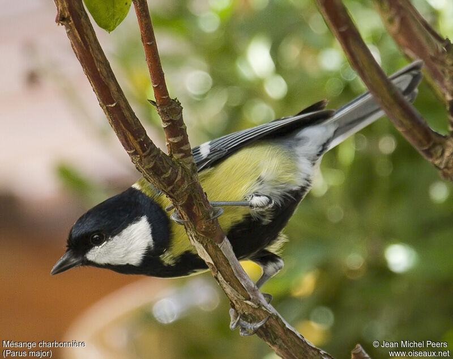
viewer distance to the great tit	0.280 m
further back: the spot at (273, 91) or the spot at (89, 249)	the spot at (273, 91)
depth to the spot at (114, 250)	0.275 m
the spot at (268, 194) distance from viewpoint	0.281 m
